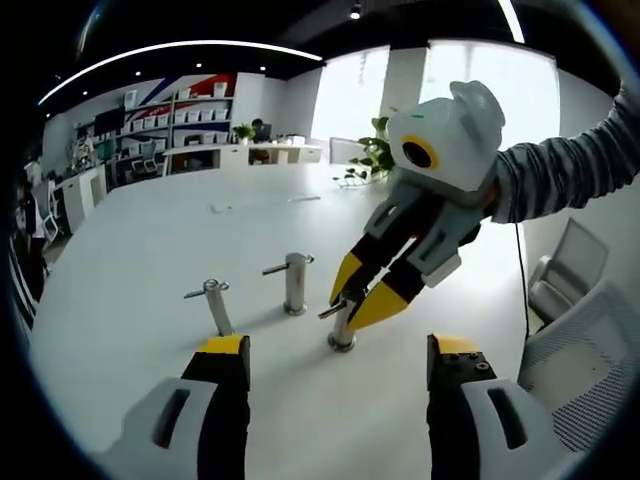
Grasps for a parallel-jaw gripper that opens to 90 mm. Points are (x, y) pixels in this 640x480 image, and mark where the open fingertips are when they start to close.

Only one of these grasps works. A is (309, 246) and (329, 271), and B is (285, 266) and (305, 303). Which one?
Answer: B

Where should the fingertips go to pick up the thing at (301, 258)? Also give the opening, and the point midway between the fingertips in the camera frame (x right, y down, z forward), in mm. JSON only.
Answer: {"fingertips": [[247, 287], [326, 280]], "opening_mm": 81, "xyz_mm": [-44, 39, 203]}

